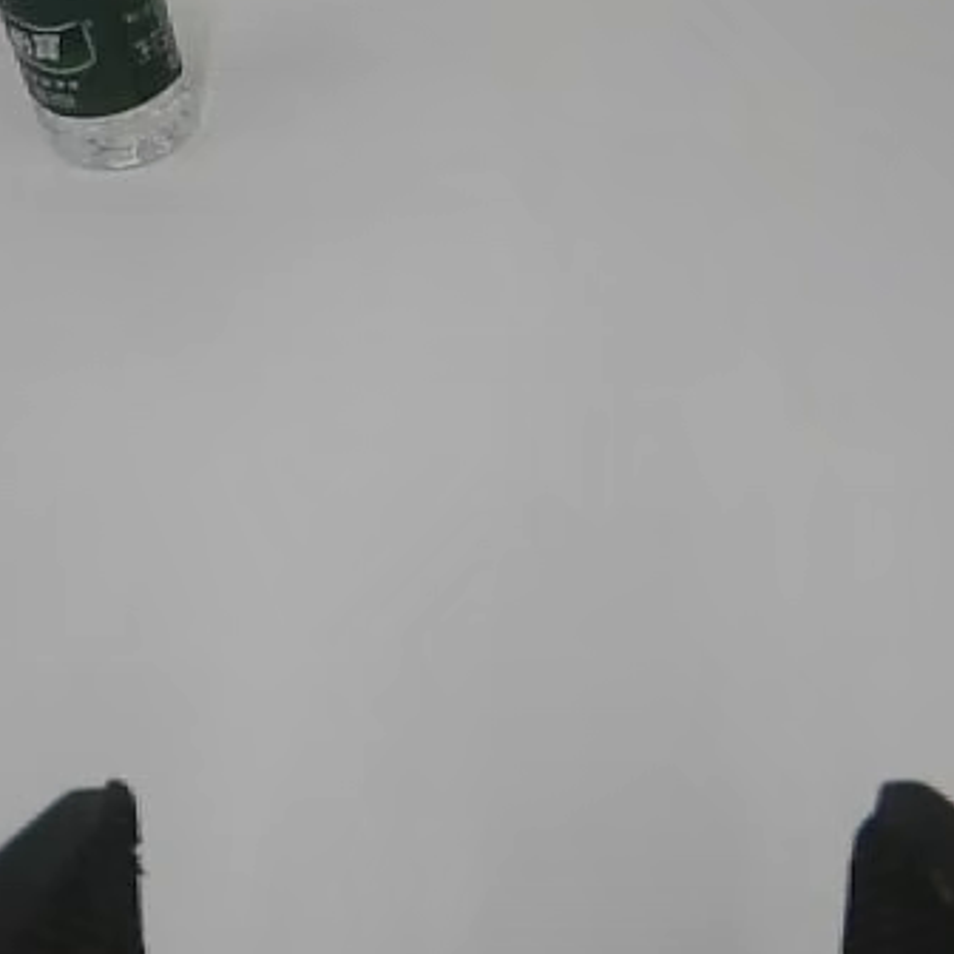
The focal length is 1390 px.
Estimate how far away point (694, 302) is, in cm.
48.5
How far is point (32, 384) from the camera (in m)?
0.47
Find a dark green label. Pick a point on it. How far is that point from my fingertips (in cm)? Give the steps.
Where the fingertips would meet: pixel (483, 831), depth ≈ 12.1 cm
Dark green label: pixel (89, 35), depth ≈ 49.5 cm
Forward = object depth − fingertip depth = 49.5 − 12.1 = 37.4 cm
Right of the fingertips ≈ -14.3 cm
Down from the fingertips ≈ -20.3 cm
Straight-line distance = √(forward² + right² + down²) = √(37.4² + (-14.3)² + (-20.3)²) = 44.9 cm
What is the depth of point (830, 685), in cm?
38.7
